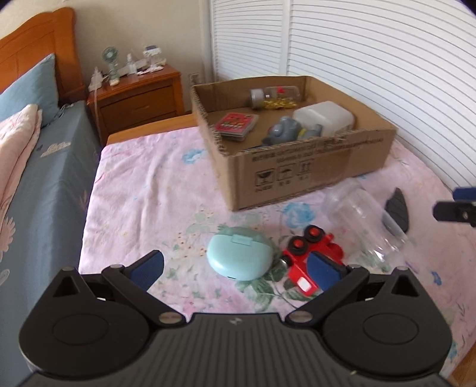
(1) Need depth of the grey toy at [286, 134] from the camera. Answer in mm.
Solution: roughly 269 millimetres
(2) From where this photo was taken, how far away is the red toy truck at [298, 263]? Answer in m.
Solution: roughly 0.173 metres
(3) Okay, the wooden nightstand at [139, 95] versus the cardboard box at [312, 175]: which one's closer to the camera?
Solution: the cardboard box
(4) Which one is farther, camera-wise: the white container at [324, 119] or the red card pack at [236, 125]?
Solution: the red card pack
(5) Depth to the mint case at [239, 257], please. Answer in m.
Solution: roughly 0.188 metres
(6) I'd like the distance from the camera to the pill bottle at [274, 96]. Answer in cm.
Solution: roughly 38.2 centimetres
